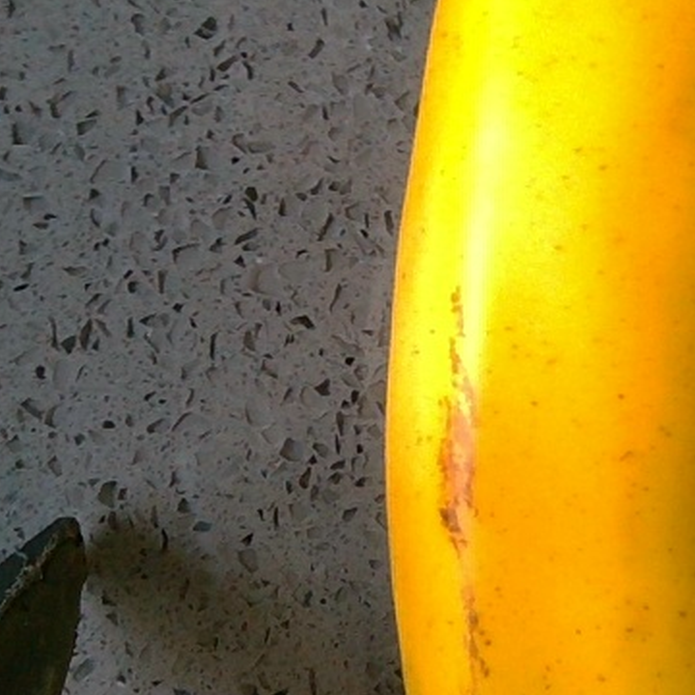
Before approaching the banana at column 585, row 261, the arm must first move 2cm to the right and 4cm up.
